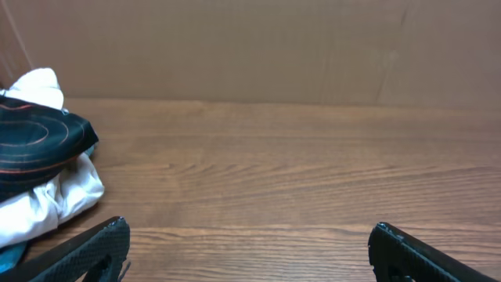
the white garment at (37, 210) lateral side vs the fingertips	Left
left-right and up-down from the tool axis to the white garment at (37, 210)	Left: 20.0 centimetres / down: 8.9 centimetres
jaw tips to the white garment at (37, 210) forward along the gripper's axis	11.2 centimetres
